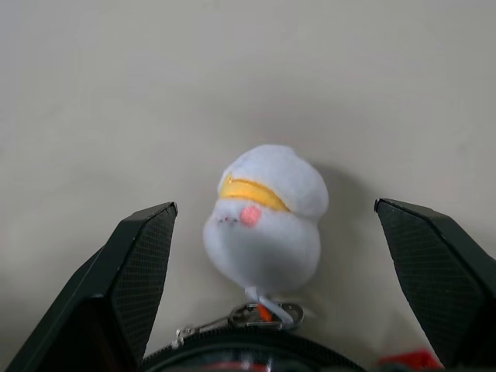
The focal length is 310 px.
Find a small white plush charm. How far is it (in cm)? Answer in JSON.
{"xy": [260, 232], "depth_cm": 12.1}
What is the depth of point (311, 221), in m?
0.128
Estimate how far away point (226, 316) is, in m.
0.139
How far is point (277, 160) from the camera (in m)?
0.131
